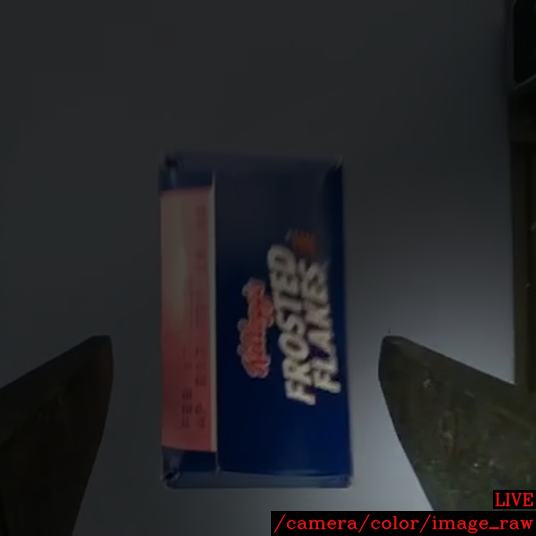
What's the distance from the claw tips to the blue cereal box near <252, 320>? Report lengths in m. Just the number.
0.015
